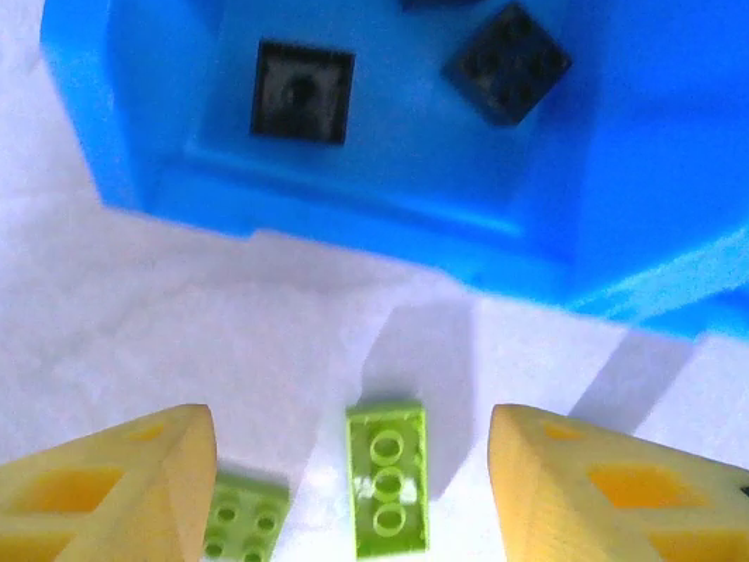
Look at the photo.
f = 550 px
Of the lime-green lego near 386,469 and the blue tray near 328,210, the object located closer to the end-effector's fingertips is the blue tray.
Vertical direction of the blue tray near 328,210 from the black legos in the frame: down
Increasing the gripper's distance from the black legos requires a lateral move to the right.
